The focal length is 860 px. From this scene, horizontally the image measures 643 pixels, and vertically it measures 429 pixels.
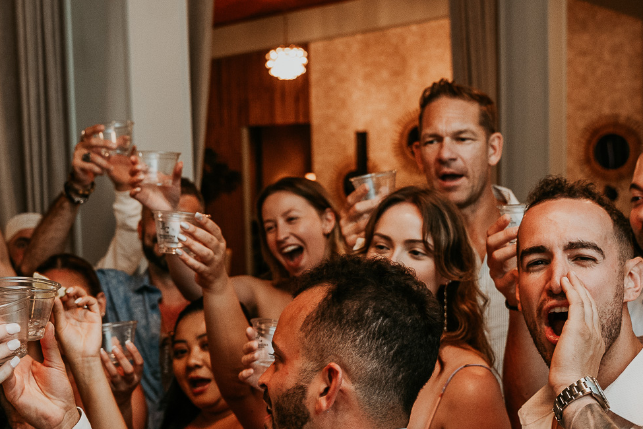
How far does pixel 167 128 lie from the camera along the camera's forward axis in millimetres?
3721

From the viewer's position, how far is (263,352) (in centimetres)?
193

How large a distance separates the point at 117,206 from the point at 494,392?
79.4 inches

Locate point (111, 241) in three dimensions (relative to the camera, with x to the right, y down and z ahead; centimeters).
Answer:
(-93, 12, 373)

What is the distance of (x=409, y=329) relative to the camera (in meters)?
1.47

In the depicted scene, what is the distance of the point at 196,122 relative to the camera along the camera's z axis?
14.3 feet

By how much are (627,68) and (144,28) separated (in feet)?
24.0

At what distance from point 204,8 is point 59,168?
1.23 m

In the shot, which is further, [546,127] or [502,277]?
[546,127]

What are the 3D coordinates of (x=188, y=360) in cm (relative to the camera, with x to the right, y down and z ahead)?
(-39, 43, 248)

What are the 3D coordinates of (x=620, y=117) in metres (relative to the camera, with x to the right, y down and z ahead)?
(3.10, -0.99, 9.41)

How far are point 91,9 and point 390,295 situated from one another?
2668mm

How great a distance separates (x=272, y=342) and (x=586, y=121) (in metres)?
7.80

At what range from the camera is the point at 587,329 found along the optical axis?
5.06 ft

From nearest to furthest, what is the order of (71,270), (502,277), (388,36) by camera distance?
1. (502,277)
2. (71,270)
3. (388,36)

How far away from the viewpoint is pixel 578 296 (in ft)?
5.18

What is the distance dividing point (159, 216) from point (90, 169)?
2.30 ft

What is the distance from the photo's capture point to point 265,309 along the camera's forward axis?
9.89 feet

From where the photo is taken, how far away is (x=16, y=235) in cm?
345

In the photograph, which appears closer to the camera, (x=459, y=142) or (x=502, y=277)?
(x=502, y=277)

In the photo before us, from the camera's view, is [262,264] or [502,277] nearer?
[502,277]

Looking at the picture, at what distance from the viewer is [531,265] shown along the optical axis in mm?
1782

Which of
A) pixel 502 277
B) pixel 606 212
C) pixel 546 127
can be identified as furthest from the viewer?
pixel 546 127
